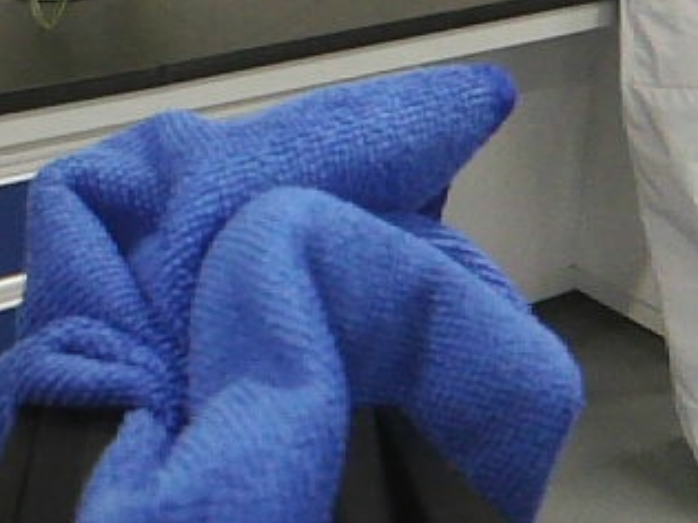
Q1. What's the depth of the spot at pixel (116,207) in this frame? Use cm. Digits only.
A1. 12.2

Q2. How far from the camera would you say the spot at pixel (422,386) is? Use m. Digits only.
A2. 0.116

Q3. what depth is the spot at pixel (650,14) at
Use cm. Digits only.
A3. 149.2

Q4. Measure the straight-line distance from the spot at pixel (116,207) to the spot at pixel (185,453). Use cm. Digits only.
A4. 4.2

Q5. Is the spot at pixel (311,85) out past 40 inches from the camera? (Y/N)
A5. Y

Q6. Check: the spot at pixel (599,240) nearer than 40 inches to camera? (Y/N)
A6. N

